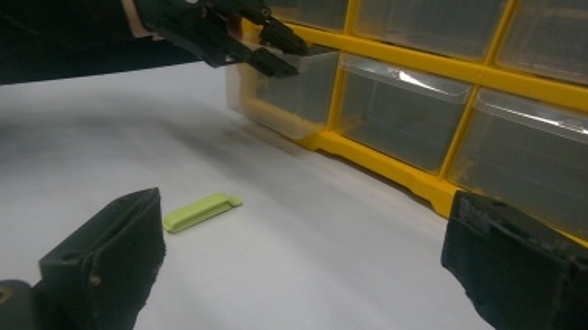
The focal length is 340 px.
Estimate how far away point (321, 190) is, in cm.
31.0
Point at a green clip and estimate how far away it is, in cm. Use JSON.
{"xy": [184, 217], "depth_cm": 25.1}
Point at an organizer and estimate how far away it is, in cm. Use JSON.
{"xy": [441, 27], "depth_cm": 25.5}
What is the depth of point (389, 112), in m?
0.306
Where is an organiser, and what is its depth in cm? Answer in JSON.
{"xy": [529, 157], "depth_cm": 24.1}
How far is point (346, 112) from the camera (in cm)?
34.0
